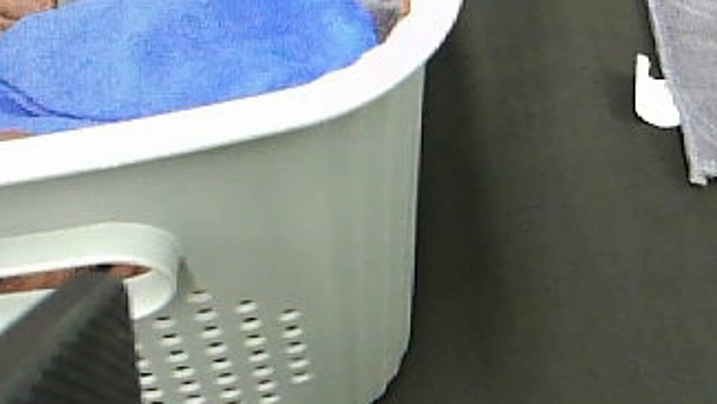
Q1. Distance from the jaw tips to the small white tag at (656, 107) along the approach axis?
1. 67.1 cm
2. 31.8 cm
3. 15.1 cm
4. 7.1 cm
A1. 2. 31.8 cm

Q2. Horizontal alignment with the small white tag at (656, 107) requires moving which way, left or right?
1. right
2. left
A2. 1. right

